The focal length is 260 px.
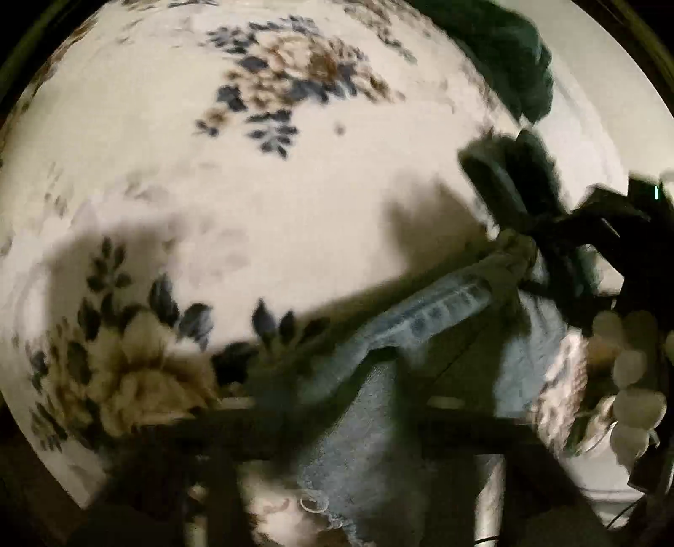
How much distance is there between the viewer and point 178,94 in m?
0.17

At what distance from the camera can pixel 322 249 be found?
0.21 metres

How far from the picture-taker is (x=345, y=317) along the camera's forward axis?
0.21 m

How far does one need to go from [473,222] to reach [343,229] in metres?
0.21

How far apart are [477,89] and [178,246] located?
2.887 ft

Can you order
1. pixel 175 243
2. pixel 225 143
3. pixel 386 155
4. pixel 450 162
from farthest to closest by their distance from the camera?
pixel 450 162
pixel 386 155
pixel 225 143
pixel 175 243

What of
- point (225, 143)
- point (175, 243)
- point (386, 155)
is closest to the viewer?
point (175, 243)

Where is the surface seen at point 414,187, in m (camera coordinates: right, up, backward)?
(0.090, 0.111, -0.275)

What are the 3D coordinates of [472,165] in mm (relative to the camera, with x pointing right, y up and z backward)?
(200, 175, -313)

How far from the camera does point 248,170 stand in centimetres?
19.6

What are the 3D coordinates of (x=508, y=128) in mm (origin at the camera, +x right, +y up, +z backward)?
(545, 493, -572)

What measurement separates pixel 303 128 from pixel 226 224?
0.421 feet

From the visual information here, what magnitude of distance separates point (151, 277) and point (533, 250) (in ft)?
1.09

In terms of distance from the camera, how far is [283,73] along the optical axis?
0.740ft

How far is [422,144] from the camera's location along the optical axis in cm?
30.4

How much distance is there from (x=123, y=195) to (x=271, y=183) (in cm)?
13.0

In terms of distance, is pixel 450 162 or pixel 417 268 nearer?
pixel 417 268

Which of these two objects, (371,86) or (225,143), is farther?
(371,86)

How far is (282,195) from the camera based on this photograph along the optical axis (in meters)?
0.21

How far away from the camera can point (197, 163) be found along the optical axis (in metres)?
0.18

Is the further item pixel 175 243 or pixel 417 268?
pixel 417 268

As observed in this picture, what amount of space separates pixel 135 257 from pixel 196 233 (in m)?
0.05

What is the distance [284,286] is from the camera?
194mm
